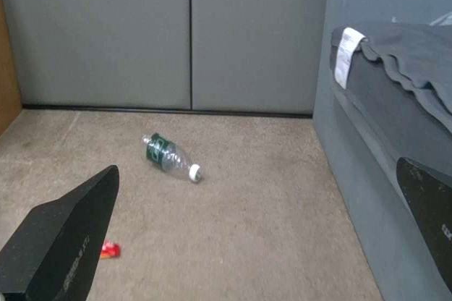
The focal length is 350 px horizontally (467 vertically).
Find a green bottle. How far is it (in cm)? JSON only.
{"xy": [171, 157], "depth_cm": 89.6}
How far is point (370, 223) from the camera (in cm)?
70.7
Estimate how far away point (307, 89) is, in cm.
109.7
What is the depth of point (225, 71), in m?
1.064
